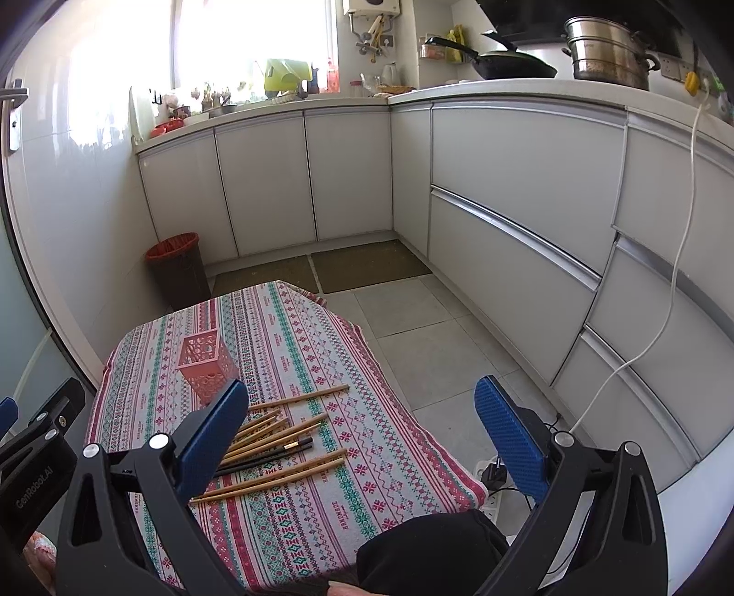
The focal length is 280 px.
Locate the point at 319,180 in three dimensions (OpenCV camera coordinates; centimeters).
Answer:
(-19.6, -56.1, 120.3)

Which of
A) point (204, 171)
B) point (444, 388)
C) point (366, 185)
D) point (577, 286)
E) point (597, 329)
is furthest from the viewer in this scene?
point (366, 185)

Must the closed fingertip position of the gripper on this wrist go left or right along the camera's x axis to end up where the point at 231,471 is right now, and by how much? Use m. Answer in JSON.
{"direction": "left", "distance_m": 0.183}

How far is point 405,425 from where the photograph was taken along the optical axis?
1.241ft

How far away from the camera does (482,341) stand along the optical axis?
0.865 meters

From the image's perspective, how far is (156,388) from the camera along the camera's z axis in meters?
0.430

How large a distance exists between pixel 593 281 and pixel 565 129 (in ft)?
1.014

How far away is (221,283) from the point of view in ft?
4.115

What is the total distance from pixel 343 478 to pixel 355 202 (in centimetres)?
123.2

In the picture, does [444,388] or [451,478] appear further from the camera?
[444,388]

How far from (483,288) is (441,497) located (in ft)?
2.199

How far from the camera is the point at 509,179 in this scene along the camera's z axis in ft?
1.917

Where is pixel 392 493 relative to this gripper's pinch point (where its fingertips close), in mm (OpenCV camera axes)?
(37, 200, 163)

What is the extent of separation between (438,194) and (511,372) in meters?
0.653

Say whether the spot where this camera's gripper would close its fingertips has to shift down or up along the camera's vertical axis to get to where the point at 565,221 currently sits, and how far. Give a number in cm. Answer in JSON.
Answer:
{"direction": "up", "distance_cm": 20.6}

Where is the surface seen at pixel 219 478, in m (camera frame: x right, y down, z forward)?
(-0.201, 0.247, 0.303)

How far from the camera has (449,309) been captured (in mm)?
1014

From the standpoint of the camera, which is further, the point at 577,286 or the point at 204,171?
the point at 204,171

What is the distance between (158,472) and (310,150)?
4.247ft

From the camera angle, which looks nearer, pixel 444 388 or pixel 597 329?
pixel 597 329

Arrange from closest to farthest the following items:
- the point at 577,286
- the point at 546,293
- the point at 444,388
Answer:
the point at 577,286 → the point at 546,293 → the point at 444,388

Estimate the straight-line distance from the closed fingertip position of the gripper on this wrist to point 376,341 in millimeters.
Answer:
775

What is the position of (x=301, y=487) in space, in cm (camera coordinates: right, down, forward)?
(-7.9, 23.9, 30.4)

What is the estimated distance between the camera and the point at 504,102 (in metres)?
0.490

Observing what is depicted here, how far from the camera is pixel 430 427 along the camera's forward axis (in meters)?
0.634

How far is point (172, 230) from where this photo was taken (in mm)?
1093

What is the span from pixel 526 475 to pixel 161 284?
1.294m
